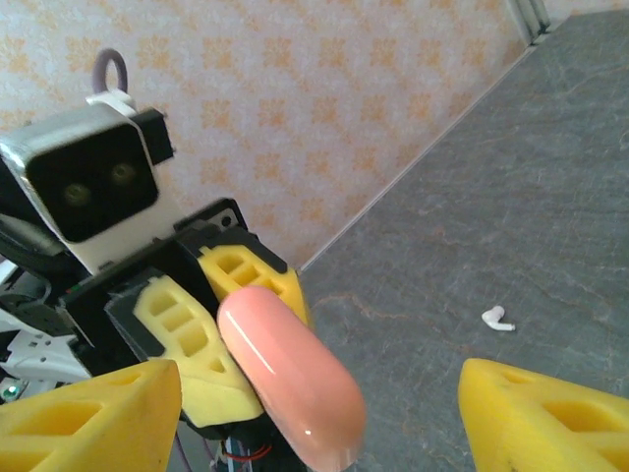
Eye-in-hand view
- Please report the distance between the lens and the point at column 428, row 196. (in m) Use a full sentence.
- The range from the camera to the point at column 428, row 196 is 0.595 m.
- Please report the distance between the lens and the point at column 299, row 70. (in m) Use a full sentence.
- The range from the camera to the point at column 299, row 70 is 0.645 m.
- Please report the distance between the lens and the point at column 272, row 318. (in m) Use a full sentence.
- The range from the camera to the point at column 272, row 318 is 0.118 m.
